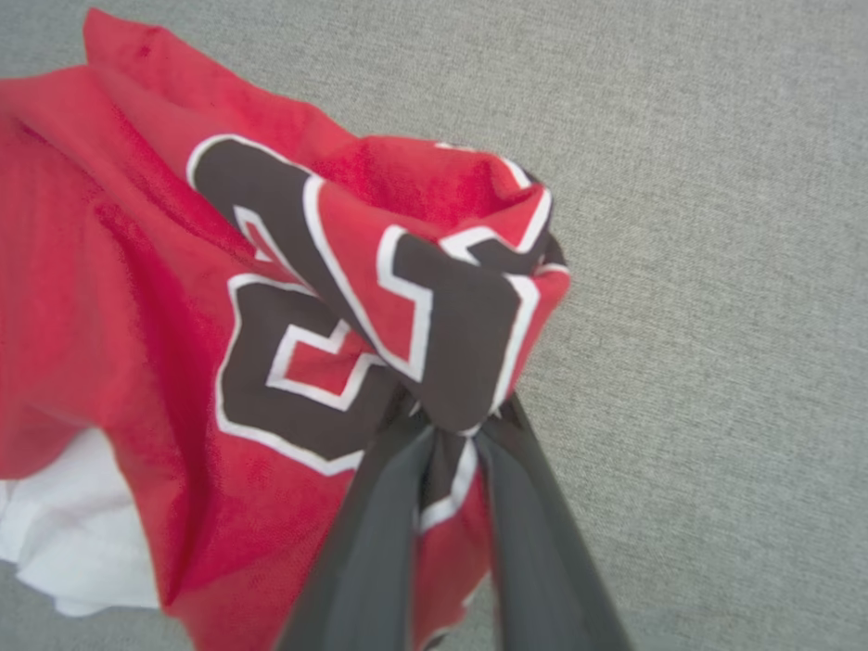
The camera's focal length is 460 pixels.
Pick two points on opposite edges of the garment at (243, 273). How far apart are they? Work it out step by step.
True size ≈ 12.6 cm
Opposite edges: (144, 534), (308, 105)
Size in pixels = √((308 - 144)² + (534 - 105)²) = 459 px
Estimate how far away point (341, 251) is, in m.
0.07
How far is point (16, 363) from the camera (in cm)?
12.0
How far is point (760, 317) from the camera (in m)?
0.16
